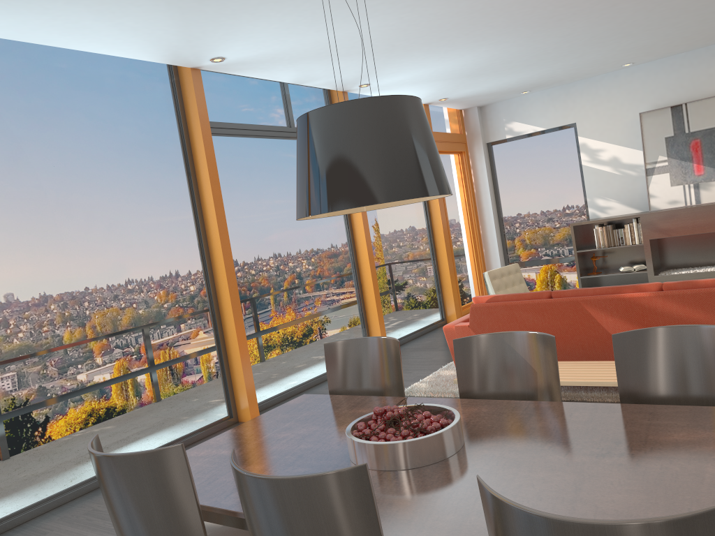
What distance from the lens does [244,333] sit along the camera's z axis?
5537 millimetres

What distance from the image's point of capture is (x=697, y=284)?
409cm

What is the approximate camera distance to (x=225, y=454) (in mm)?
2534

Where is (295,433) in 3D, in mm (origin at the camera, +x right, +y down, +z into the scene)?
(-270, 736, 2672)

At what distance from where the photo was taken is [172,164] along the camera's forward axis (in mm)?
5325

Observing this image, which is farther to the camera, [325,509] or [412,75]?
[412,75]

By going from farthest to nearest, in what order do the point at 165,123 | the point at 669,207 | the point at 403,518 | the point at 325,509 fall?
the point at 669,207
the point at 165,123
the point at 403,518
the point at 325,509

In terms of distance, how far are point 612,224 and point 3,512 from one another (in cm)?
767

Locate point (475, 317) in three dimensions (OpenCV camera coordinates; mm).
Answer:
(948, 443, 4961)

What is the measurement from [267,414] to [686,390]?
1.85m

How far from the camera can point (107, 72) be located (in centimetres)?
490

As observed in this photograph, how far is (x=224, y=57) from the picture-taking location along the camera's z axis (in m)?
5.21

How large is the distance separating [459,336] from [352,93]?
12.5 feet

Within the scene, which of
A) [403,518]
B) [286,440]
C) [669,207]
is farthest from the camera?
[669,207]

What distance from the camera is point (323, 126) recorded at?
6.61 ft

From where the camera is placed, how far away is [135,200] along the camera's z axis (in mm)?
4985

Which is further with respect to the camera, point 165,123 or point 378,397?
point 165,123

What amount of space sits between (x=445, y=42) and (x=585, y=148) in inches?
157

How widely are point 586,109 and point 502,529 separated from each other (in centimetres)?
863

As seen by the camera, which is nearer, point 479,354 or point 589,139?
point 479,354

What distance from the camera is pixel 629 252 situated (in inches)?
340

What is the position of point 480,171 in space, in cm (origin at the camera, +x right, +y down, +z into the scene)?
(194, -144, 976)

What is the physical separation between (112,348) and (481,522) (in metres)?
3.75
